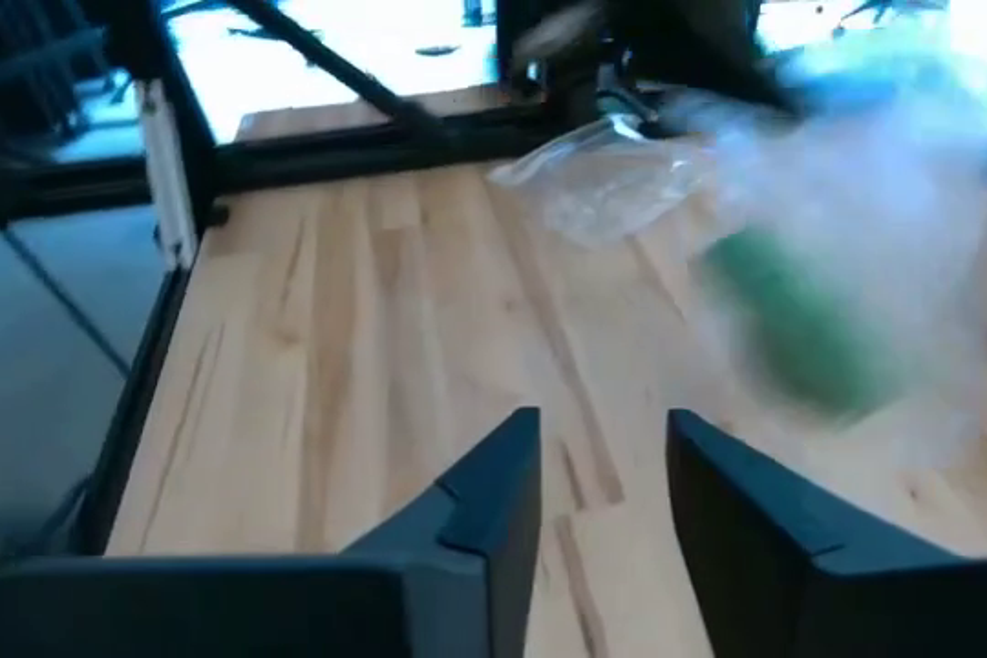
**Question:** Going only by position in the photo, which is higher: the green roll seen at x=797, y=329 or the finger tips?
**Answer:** The green roll seen at x=797, y=329

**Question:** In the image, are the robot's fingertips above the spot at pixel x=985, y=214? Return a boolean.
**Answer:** False

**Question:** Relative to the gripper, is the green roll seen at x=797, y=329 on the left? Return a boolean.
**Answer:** False

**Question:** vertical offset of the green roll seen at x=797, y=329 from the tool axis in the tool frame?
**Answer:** Down by 3.6 inches

